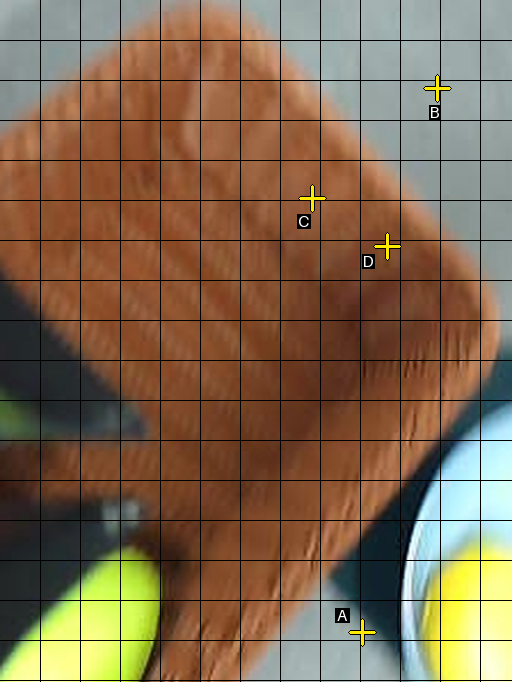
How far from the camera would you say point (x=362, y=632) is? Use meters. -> 0.448 metres
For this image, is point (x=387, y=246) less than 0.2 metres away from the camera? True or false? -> false
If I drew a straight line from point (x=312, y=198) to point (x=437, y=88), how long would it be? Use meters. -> 0.135 metres
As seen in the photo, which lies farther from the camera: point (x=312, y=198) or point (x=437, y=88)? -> point (x=437, y=88)
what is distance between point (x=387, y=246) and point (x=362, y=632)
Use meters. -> 0.172 metres
